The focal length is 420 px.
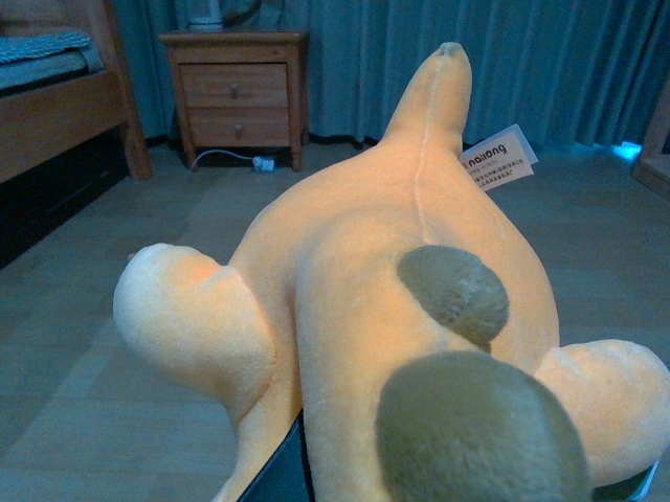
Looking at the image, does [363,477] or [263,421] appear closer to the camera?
[363,477]

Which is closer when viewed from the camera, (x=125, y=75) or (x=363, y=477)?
(x=363, y=477)

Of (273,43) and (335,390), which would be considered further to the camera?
(273,43)

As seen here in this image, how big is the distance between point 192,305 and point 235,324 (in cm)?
1.5

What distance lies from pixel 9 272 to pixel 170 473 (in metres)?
0.782

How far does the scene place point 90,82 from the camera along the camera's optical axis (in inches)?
49.18

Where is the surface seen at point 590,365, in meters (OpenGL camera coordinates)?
(0.077, -0.033, -0.124)

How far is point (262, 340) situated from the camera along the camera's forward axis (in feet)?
0.382

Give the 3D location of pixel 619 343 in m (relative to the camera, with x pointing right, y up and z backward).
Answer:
(0.094, -0.029, -0.136)

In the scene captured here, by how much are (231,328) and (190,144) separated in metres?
1.573

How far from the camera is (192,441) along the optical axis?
0.656m

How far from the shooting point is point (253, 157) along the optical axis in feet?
5.328

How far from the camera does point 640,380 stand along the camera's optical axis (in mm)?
117

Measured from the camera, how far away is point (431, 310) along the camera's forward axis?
6.4 centimetres

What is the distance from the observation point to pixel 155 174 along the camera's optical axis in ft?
5.174

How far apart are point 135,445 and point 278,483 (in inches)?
28.67

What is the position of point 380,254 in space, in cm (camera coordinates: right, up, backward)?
(0.8, 0.0, -7.7)

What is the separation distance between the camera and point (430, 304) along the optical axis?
6.5 centimetres

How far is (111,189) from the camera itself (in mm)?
1468

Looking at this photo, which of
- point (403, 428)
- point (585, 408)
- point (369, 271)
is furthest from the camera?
point (585, 408)

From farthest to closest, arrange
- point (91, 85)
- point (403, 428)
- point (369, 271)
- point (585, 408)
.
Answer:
point (91, 85) → point (585, 408) → point (369, 271) → point (403, 428)

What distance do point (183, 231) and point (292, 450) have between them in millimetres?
1224

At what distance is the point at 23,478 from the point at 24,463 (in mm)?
27
